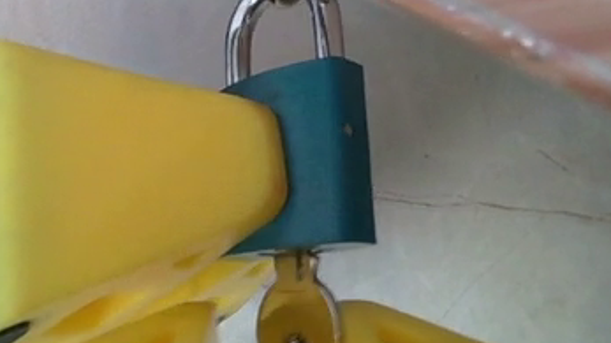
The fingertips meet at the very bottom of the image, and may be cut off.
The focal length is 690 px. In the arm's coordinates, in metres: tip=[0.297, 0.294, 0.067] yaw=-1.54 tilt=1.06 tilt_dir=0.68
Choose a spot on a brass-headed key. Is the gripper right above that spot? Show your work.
Brass-headed key: pixel (298, 326)
Where the gripper would land: (274, 336)
Offset right in the picture ≈ 0.005 m
Offset up in the picture ≈ 0.002 m
Picture right, in the arm's axes = (cos(yaw), sin(yaw)) = (cos(-1.54), sin(-1.54)) = (0.031, -1.000)
Picture up, in the arm's axes = (-sin(yaw), cos(yaw)) = (1.000, 0.031)
Move = offset right × picture right + offset up × picture up = 0.005 × (0.031, -1.000) + 0.002 × (1.000, 0.031) = (0.002, -0.005) m
Target = tip + move = (0.297, 0.294) + (0.002, -0.005) = (0.299, 0.289) m
Distance to move = √(0.002² + (-0.005)²) = 0.005 m
Lined up (within 0.02 m)? 0.005 < 0.02, so yes
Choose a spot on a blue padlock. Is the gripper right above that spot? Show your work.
Blue padlock: pixel (316, 153)
Where the gripper would land: (274, 336)
Offset right in the picture ≈ 0.012 m
Offset up in the picture ≈ 0.023 m
Picture right, in the arm's axes = (cos(yaw), sin(yaw)) = (cos(-1.54), sin(-1.54)) = (0.031, -1.000)
Picture up, in the arm's axes = (-sin(yaw), cos(yaw)) = (1.000, 0.031)
Move = offset right × picture right + offset up × picture up = 0.012 × (0.031, -1.000) + 0.023 × (1.000, 0.031) = (0.023, -0.011) m
Target = tip + move = (0.297, 0.294) + (0.023, -0.011) = (0.320, 0.283) m
Distance to move = √(0.023² + (-0.011)²) = 0.025 m
Lined up (within 0.02 m)? 0.025 ≥ 0.02, so no
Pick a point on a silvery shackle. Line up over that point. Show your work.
Silvery shackle: pixel (238, 30)
Where the gripper would land: (274, 336)
Offset right in the picture ≈ -0.006 m
Offset up in the picture ≈ 0.045 m
Picture right, in the arm's axes = (cos(yaw), sin(yaw)) = (cos(-1.54), sin(-1.54)) = (0.031, -1.000)
Picture up, in the arm's axes = (-sin(yaw), cos(yaw)) = (1.000, 0.031)
Move = offset right × picture right + offset up × picture up = -0.006 × (0.031, -1.000) + 0.045 × (1.000, 0.031) = (0.045, 0.007) m
Target = tip + move = (0.297, 0.294) + (0.045, 0.007) = (0.342, 0.301) m
Distance to move = √(0.045² + 0.007²) = 0.046 m
Lined up before moving (within 0.02 m)? 0.046 ≥ 0.02, so no
